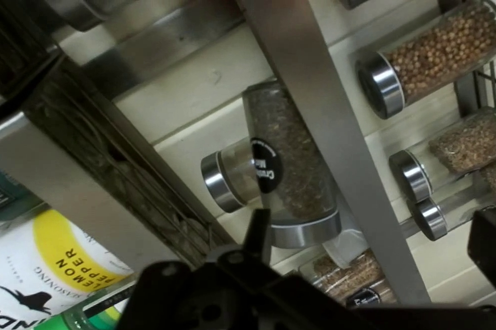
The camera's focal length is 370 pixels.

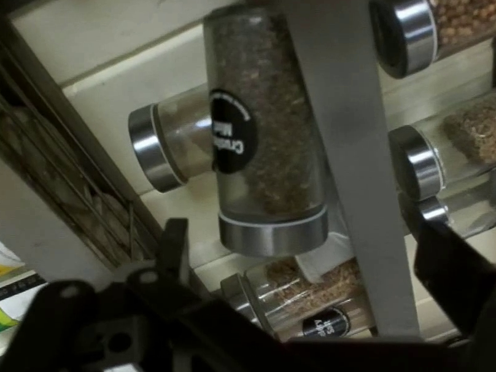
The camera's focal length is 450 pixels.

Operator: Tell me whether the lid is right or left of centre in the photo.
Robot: right
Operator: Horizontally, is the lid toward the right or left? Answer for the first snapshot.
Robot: right
